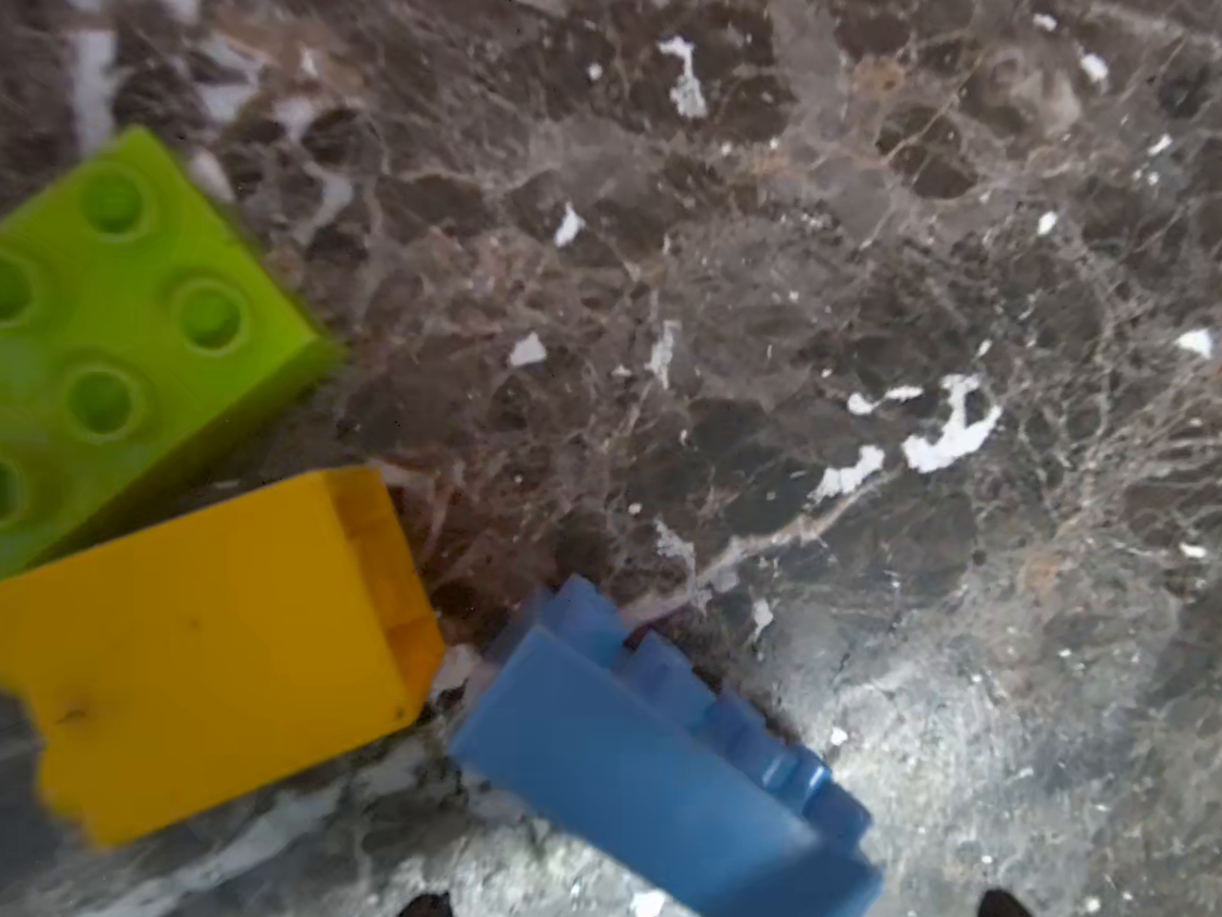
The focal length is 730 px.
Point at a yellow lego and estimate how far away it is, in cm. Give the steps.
Location: (221, 647)
Edges: (162, 523), (262, 785)
Size in the image = √((262 − 162)² + (785 − 523)²) = 280 px
Physical size ≈ 3.1 cm
Distance from the camera = focal length × physical size ÷ size in the image = 730 × 3.1 ÷ 280 = 8.1 cm
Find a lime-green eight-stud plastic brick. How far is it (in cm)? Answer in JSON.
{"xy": [98, 343], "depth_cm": 9.2}
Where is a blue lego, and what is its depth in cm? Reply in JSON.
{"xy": [656, 765], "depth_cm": 10.0}
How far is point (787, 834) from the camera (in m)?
0.105
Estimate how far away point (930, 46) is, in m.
0.133
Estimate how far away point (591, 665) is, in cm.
9.7
